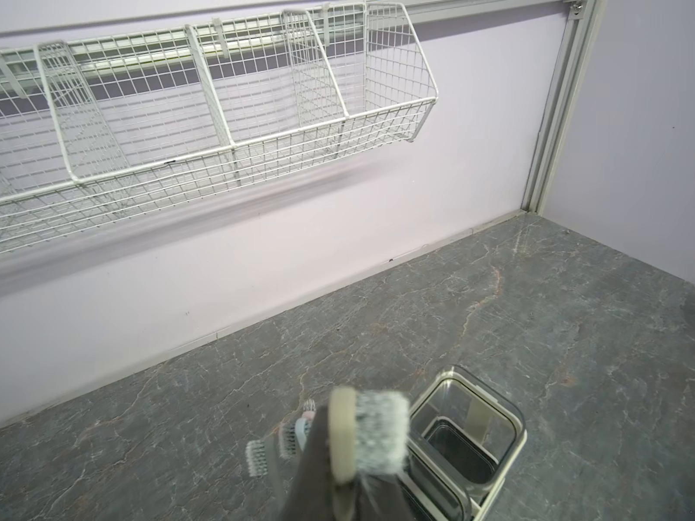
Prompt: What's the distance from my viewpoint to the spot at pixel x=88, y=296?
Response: 400 mm.

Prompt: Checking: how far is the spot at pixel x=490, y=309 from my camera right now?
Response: 479 mm.

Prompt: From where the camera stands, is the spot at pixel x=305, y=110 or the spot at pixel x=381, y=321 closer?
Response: The spot at pixel x=305, y=110.

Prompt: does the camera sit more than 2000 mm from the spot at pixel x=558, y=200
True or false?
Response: False.

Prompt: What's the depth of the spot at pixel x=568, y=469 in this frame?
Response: 308 mm.

